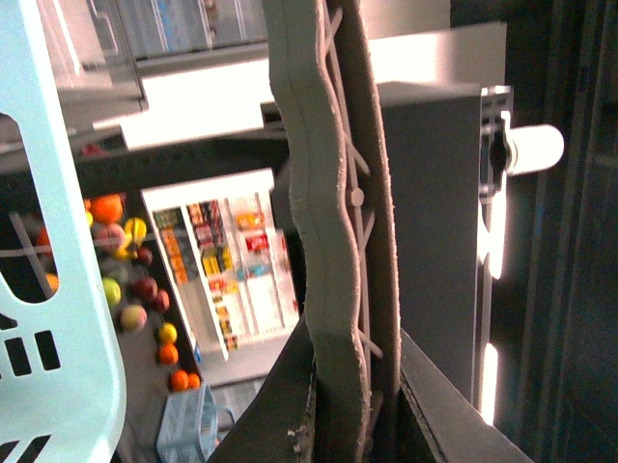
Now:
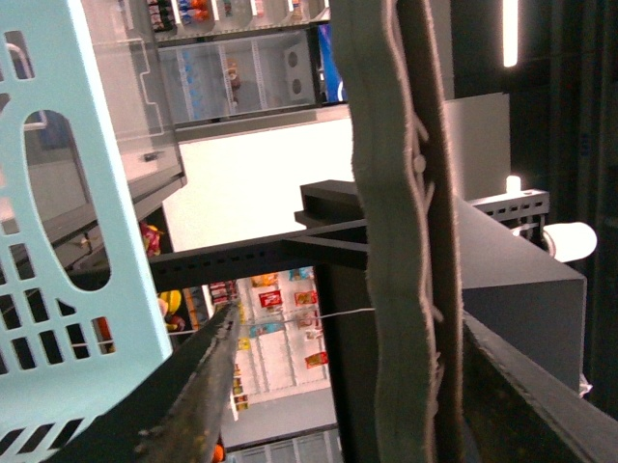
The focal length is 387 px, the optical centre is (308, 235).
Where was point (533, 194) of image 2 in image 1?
[497, 92]
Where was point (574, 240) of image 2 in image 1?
[539, 147]
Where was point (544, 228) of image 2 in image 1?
[508, 132]
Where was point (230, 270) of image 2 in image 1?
[158, 174]
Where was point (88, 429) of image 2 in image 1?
on the gripper
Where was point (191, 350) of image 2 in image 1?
on the gripper
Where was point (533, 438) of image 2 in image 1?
on the gripper
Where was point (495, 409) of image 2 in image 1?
on the gripper
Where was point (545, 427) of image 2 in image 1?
on the gripper
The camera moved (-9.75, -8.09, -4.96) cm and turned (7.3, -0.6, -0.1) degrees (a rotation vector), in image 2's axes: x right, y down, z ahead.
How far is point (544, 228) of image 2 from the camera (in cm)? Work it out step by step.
Same point in image 1: (508, 132)
Lens distortion: small
Corrected for the turn = (508, 132) rotated by (-7.3, 0.6, 0.1) degrees = (508, 183)
Parallax in y = 183 - 228 = -45 px
Pixels from centre = 183 - 235 = -52 px
Depth = (focal length × move down - pixels from centre × move ahead) / parallax = (387 × (-8.09) - (-52) × (-4.96)) / (-45) = (-3130.83 - 257.92) / (-45) = -3388.75 / (-45) = 75.3 cm
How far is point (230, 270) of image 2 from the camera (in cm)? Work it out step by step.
Same point in image 1: (158, 174)
Lens distortion: small
Corrected for the turn = (158, 174) rotated by (-7.3, 0.6, 0.1) degrees = (164, 224)
Parallax in x = 164 - 230 = -66 px
Pixels from centre = 164 - 308 = -144 px
Depth = (focal length × move right - pixels from centre × move ahead) / parallax = (387 × (-9.75) - (-144) × (-4.96)) / (-66) = (-3773.25 - 714.24) / (-66) = -4487.49 / (-66) = 68.0 cm
